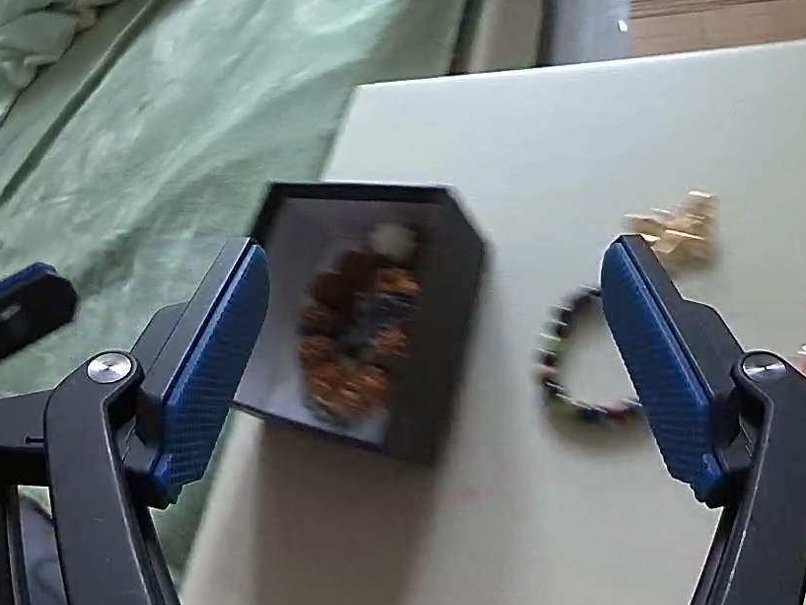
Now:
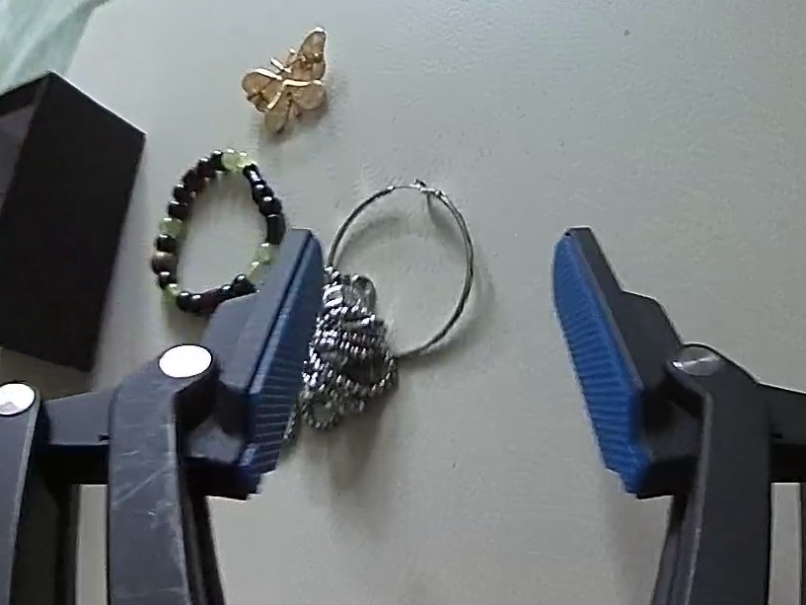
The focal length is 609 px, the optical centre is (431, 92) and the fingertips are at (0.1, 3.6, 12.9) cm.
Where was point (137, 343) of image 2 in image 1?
[506, 444]
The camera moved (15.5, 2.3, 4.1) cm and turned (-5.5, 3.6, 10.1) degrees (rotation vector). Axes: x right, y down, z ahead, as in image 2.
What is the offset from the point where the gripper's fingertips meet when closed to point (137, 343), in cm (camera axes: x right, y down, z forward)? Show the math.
Same point in image 1: (506, 444)
Lens distortion: too large to triangulate
Estimated depth ≈ 20.0 cm
Right of the camera ≈ -11.3 cm
Down from the camera ≈ 9.7 cm
Offset = (right, down, depth) - fingertips = (-11.3, 9.7, 20.0) - (0.1, 3.6, 12.9) = (-11.4, 6.1, 7.1) cm
Would the fingertips close on that exact spot? no
